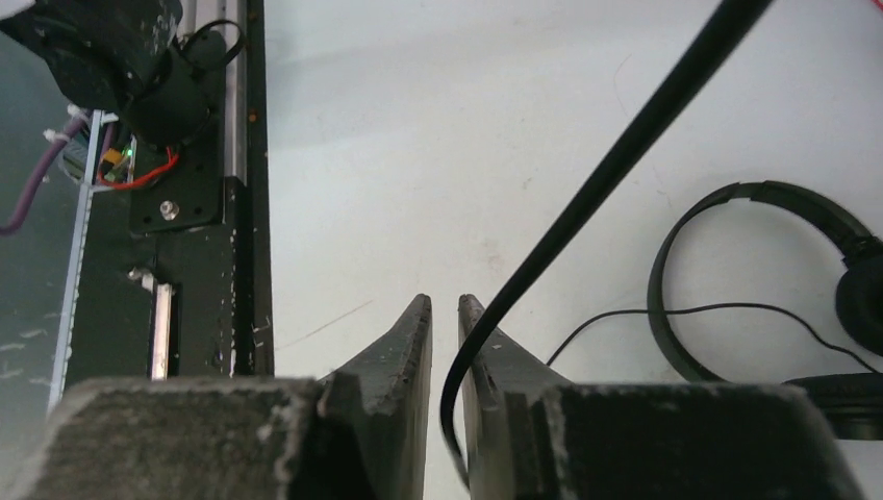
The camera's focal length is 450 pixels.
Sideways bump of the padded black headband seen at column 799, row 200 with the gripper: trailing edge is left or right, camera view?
Left.
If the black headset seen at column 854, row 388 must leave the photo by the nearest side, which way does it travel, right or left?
Right.
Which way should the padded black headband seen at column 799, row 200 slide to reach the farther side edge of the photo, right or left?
Left.
